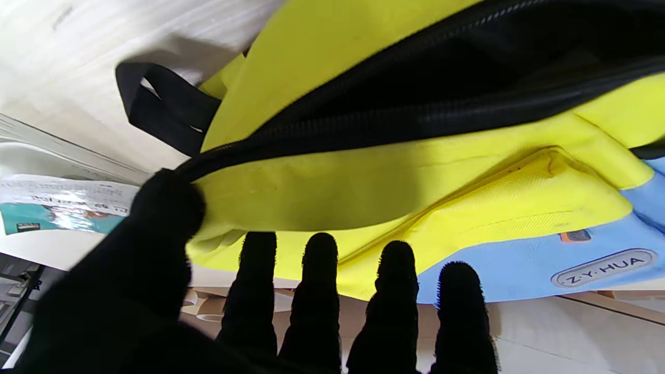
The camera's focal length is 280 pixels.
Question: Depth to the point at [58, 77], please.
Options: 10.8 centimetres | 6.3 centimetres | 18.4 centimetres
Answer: 18.4 centimetres

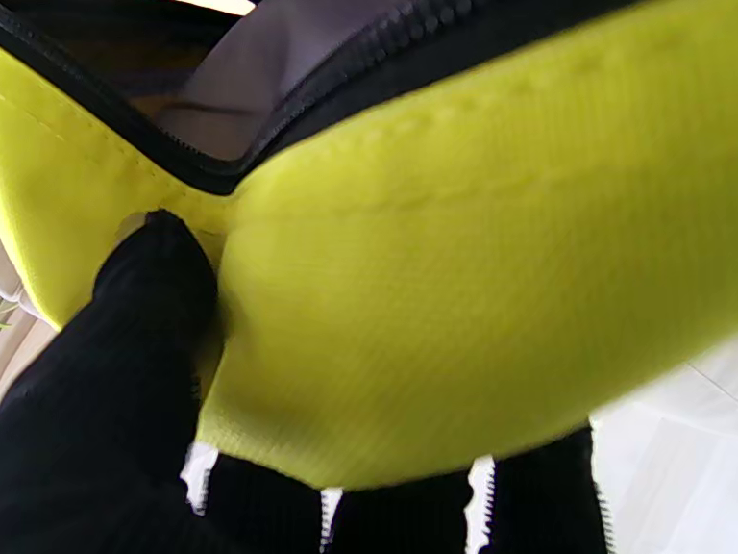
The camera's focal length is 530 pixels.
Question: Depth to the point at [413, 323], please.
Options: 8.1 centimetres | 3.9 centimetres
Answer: 8.1 centimetres

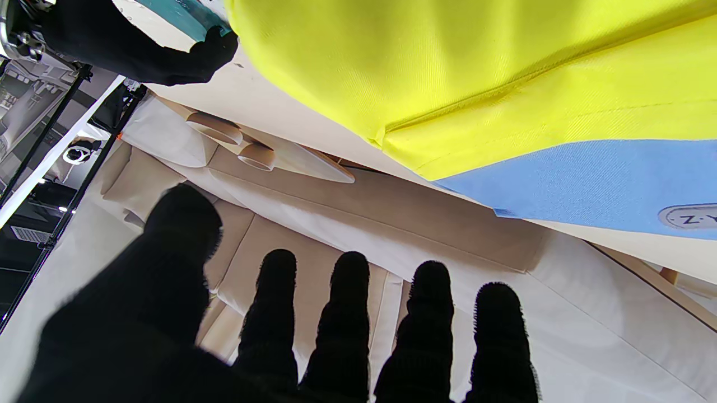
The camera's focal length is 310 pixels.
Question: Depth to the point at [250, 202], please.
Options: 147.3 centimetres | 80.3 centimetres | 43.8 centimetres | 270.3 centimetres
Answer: 80.3 centimetres

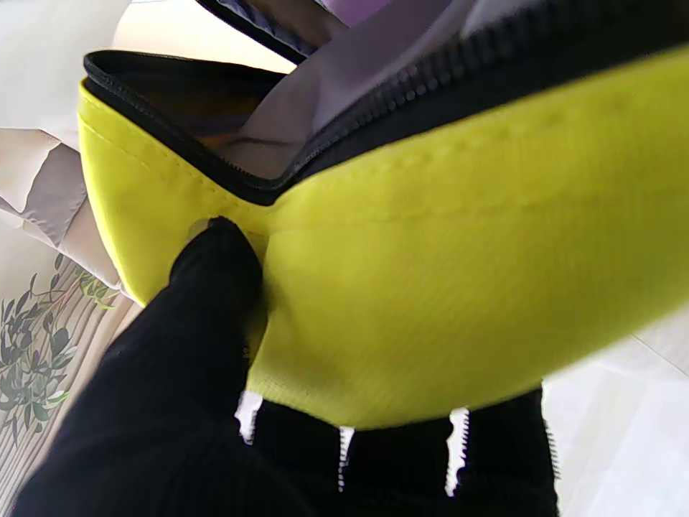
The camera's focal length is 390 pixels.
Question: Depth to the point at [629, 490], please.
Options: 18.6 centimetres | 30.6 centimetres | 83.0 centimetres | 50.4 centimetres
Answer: 50.4 centimetres

